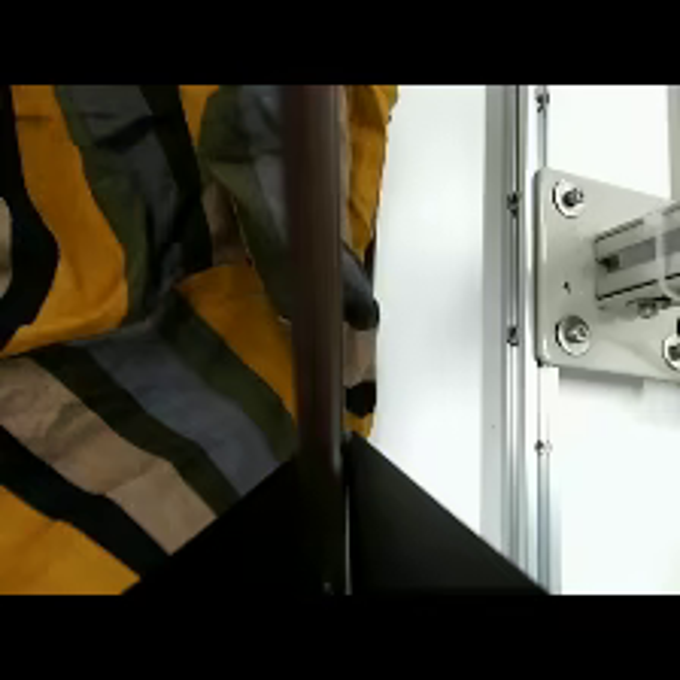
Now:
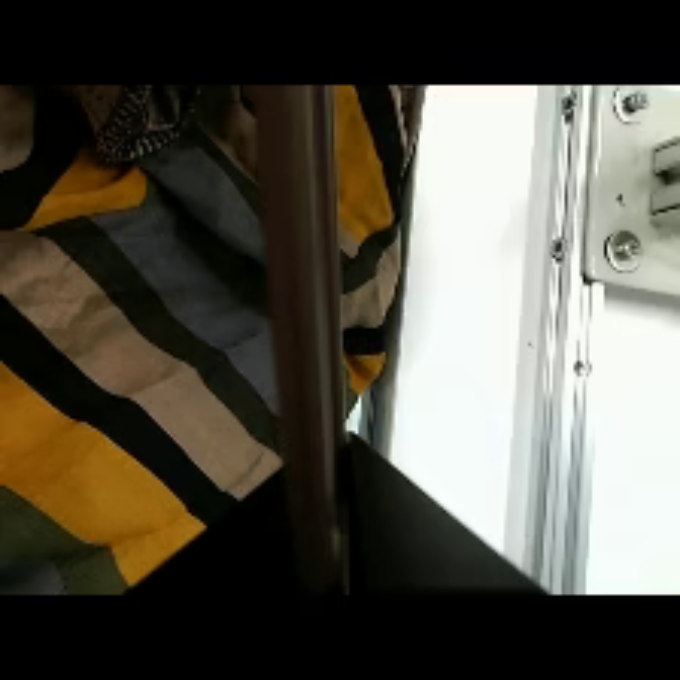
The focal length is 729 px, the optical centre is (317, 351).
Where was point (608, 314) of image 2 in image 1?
[563, 395]
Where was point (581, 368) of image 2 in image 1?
[541, 448]
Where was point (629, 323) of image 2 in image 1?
[586, 401]
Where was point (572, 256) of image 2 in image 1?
[525, 341]
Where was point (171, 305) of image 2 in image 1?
[144, 404]
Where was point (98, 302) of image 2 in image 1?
[74, 408]
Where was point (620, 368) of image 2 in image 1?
[581, 445]
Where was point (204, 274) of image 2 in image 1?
[176, 374]
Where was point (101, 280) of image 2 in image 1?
[77, 385]
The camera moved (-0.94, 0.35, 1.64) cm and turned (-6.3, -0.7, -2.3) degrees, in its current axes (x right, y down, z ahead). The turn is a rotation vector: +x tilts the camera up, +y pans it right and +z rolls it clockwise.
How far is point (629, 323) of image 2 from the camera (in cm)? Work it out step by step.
Match in image 1: (586, 401)
Lens distortion: small
Without the rotation = (586, 401) rotated by (6.3, 0.7, 2.3) degrees = (595, 332)
Shift in x = 595 - 629 = -34 px
Pixels from centre = 595 - 317 = 278 px
Depth = (focal length · move right - pixels from centre · move ahead) / shift = (729 · (-0.94) - 278 · 1.64) / (-34) = (-685.26 - 455.92) / (-34) = -1141.18 / (-34) = 33.6 cm
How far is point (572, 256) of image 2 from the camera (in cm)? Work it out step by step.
Match in image 1: (525, 341)
Lens distortion: small
Without the rotation = (525, 341) rotated by (6.3, 0.7, 2.3) degrees = (538, 269)
Shift in x = 538 - 572 = -34 px
Pixels from centre = 538 - 317 = 221 px
Depth = (focal length · move right - pixels from centre · move ahead) / shift = (729 · (-0.94) - 221 · 1.64) / (-34) = (-685.26 - 362.44) / (-34) = -1047.7 / (-34) = 30.8 cm
